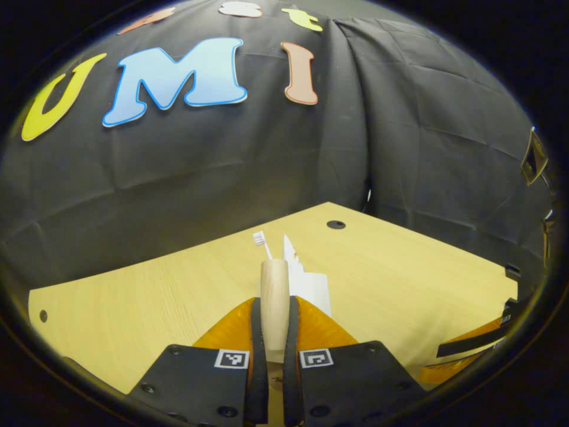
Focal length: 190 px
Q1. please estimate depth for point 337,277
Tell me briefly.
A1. Relative to the camera, point 337,277 sits at a depth of 368 millimetres.

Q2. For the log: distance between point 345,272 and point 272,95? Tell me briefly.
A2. Measured in 3D, the distance from point 345,272 to point 272,95 is 674 millimetres.

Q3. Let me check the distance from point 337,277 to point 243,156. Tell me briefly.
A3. The direct distance between point 337,277 and point 243,156 works out to 482 millimetres.

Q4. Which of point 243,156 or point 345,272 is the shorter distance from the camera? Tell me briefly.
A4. Out of point 243,156 and point 345,272, closest to the camera is point 345,272.

